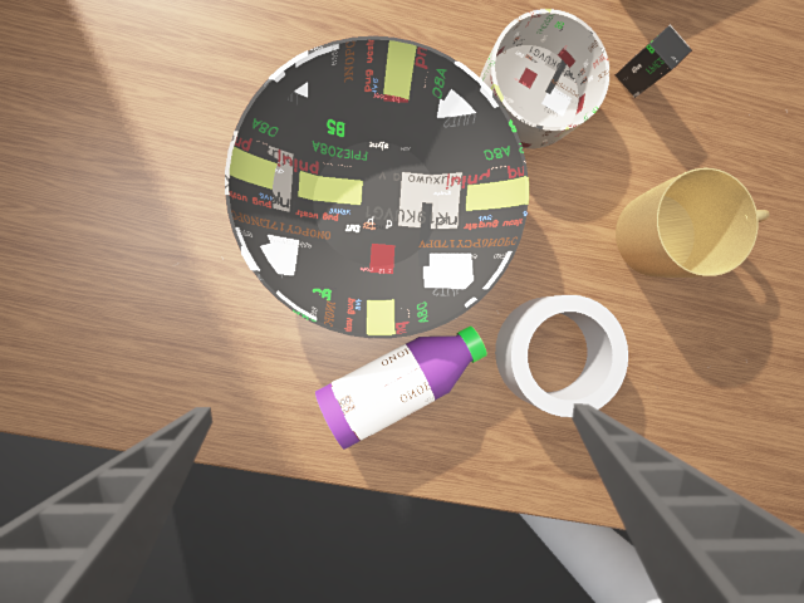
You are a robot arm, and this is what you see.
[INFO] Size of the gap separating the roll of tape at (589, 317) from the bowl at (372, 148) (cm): 5 centimetres
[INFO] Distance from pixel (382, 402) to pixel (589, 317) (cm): 19 centimetres
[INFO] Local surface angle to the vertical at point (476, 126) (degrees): 41 deg
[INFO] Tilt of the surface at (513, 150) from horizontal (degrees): 62 deg
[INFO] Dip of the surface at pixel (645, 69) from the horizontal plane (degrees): 90 deg
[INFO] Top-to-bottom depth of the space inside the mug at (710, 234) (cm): 7 centimetres
